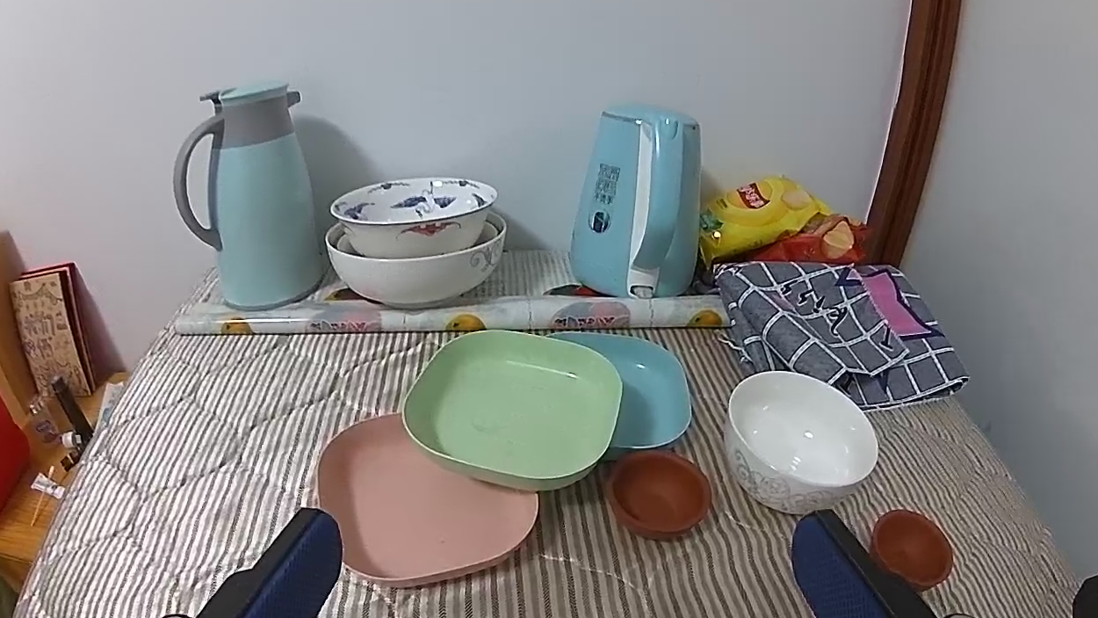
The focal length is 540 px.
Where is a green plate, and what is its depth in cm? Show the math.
Location: (511, 409)
Edges: (412, 387), (613, 431)
Apparent size = sqrt((613 - 412)^2 + (431 - 387)^2) = 206 px
Actual size: about 14.7 cm
Depth = focal length * actual size / apparent size = 540 * 14.7 / 206 = 38.5 cm
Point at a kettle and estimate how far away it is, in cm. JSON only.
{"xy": [638, 210], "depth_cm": 52.9}
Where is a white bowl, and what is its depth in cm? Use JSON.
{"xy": [798, 445], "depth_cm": 41.1}
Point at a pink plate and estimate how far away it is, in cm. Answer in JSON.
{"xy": [413, 524], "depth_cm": 34.6}
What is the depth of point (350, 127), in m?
0.576
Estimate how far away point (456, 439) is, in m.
0.373
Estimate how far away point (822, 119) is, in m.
0.656
